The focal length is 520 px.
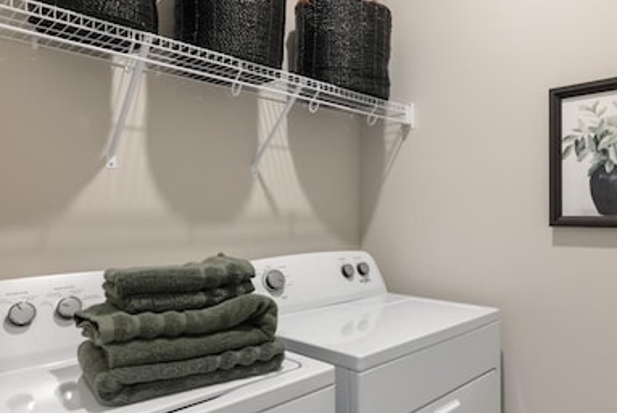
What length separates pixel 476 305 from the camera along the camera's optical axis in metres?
1.65

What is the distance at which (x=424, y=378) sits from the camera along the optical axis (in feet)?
4.12

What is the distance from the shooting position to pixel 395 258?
1963mm

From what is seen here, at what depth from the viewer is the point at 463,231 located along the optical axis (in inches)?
67.6

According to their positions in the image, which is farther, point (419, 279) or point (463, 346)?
point (419, 279)

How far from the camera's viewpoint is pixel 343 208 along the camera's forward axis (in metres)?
2.06

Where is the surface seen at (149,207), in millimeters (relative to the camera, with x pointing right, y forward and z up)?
(-443, 1559, -4)

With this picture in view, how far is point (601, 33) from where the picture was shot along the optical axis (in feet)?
4.53

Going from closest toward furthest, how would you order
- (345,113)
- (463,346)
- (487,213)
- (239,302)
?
(239,302)
(463,346)
(487,213)
(345,113)

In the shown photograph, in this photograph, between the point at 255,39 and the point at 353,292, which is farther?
the point at 353,292

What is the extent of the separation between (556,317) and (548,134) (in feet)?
1.82

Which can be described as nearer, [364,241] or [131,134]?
[131,134]

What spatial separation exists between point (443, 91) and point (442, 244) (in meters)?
0.54

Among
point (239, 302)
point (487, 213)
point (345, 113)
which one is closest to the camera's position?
point (239, 302)

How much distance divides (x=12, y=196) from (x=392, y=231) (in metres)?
1.21

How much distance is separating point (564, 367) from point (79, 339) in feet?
4.27

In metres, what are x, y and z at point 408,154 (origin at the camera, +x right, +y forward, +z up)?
(0.38, 1.91, 0.20)

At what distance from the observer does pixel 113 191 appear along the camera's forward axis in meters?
1.50

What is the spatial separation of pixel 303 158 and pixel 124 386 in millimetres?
1143

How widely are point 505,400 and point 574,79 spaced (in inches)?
40.6

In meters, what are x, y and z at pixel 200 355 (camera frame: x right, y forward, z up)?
(-0.19, 0.99, -0.28)

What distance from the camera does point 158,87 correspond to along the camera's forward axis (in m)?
1.58

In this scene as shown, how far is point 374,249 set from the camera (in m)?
2.05
